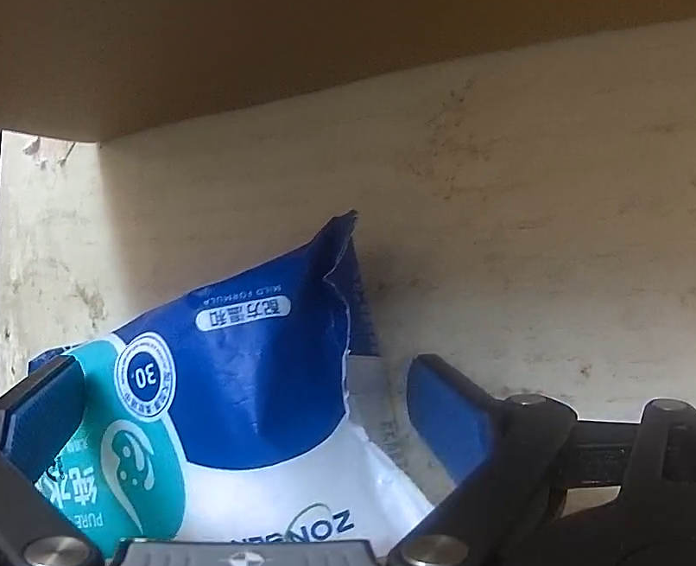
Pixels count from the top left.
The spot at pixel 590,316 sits 0.14 m from the camera.
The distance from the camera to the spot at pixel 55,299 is 0.24 m.
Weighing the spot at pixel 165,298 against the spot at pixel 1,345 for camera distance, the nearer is the spot at pixel 165,298.
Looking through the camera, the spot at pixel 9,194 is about 0.26 m away.
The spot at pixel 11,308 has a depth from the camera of 0.26 m.
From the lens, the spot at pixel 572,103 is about 0.14 m away.
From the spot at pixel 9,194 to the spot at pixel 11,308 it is 0.05 m.
